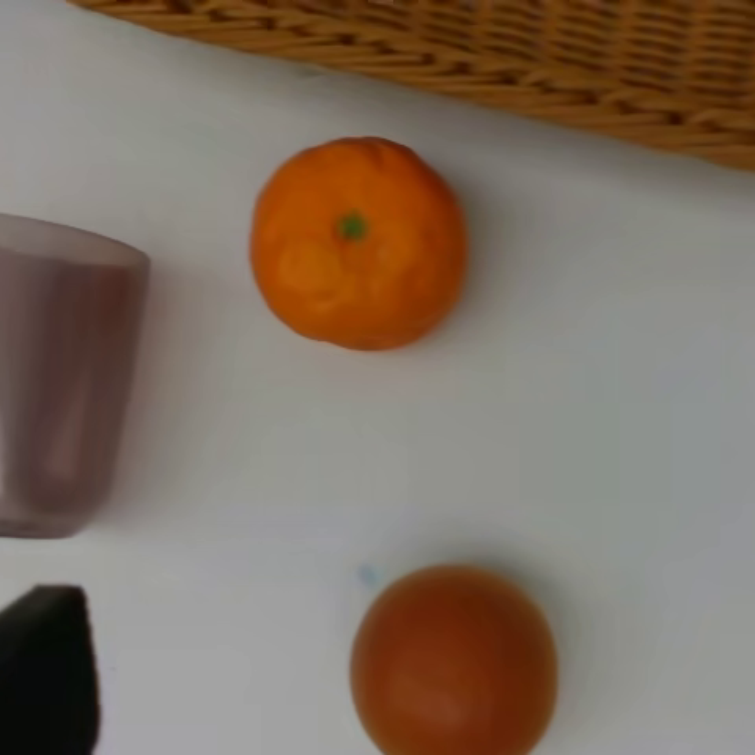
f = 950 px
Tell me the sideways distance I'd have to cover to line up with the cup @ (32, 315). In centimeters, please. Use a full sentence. To line the gripper up with the cup @ (32, 315), it needs to move 12.5 cm to the left.
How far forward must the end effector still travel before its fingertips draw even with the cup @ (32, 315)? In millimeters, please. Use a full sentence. The fingertips would draw even with the cup @ (32, 315) after a forward move of 187 mm.
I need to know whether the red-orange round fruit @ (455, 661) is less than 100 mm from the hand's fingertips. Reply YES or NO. NO.
